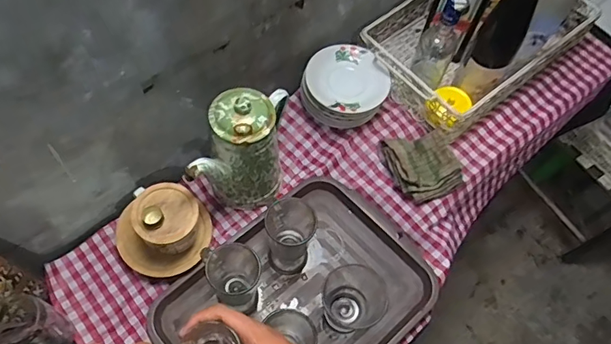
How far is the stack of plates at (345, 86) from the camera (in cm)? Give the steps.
Edges: (300, 86), (391, 86)
True span ≈ 16.7 cm
Span in the image = 391 - 300 = 91 px
Focal length ≈ 460 px
Distance = focal length × true span / span in the image = 460 × 16.7 / 91 = 84.4 cm
